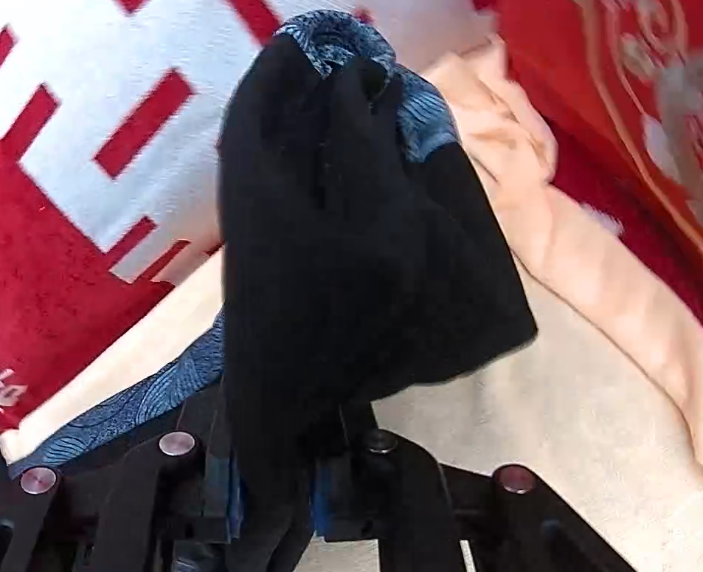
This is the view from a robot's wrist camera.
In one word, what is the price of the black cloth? Unknown
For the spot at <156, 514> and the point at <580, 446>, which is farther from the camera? Probably the point at <580, 446>.
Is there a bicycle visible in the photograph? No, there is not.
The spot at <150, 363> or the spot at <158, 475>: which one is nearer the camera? That's the spot at <158, 475>.
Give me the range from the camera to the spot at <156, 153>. The camera is 9.2 inches from the spot at <156, 153>.
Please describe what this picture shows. A gripper holds a piece of dark fabric with blue-grey patterned sections above a cream surface, with red and white patterned textiles in the background.
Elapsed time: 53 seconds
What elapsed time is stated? The stated elapsed time is 53 seconds.
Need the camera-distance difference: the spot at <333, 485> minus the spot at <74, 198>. Roughly -6.4 inches.
